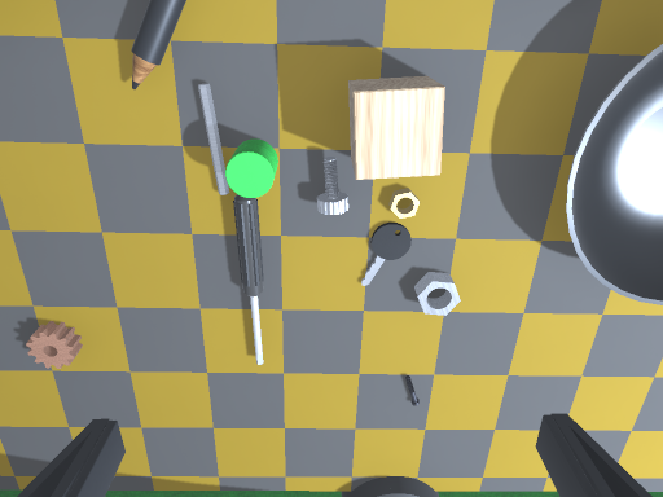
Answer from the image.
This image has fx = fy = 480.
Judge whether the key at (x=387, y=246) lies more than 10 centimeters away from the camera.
yes
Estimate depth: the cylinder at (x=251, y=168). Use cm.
about 25.9 centimeters
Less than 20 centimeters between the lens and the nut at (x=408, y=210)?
no
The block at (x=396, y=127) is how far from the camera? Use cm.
about 23.7 centimeters
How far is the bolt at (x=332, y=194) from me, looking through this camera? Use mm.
about 286 millimeters
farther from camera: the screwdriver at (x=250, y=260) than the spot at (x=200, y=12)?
yes
